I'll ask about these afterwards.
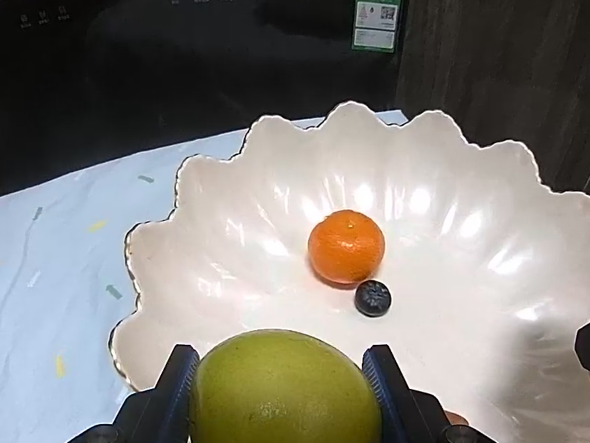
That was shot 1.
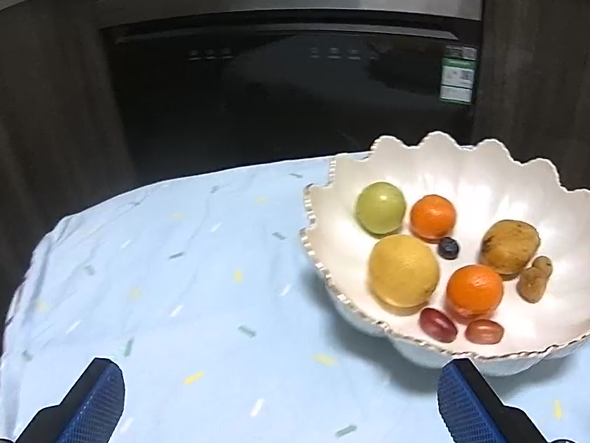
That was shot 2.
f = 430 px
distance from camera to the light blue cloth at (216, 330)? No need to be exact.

~34 centimetres

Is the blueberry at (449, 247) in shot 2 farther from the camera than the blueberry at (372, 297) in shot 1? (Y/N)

Y

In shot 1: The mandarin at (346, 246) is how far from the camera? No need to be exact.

~24 centimetres

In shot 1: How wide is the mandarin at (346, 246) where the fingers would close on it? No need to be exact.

~5 centimetres

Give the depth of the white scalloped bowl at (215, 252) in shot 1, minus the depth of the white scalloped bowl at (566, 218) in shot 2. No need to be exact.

-10 centimetres

